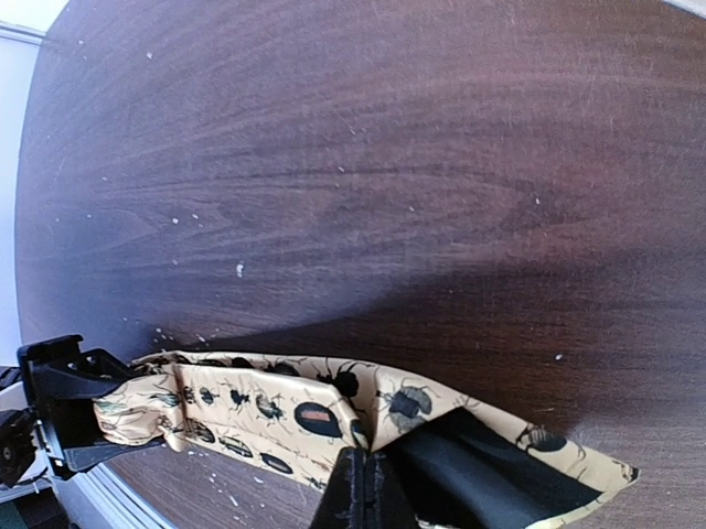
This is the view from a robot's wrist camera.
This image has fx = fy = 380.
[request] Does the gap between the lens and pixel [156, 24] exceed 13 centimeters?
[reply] yep
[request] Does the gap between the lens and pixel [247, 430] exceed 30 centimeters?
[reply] nope
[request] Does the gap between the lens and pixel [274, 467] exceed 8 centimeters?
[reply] yep
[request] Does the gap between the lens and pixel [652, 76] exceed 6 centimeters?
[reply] yep
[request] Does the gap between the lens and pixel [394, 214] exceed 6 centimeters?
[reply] yep
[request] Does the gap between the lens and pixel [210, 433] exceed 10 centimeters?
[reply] yep
